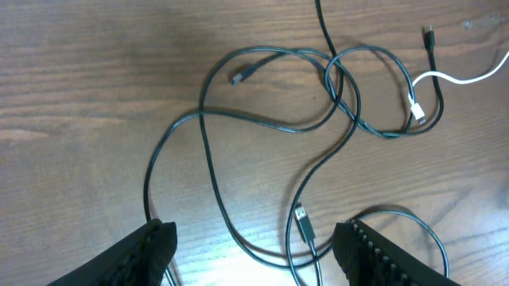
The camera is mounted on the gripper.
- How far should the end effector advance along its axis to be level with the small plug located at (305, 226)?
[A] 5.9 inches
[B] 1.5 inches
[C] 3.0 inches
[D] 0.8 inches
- [A]
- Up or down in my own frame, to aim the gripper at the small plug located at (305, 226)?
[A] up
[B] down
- [B]
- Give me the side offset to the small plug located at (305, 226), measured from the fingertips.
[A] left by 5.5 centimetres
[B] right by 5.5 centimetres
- [B]
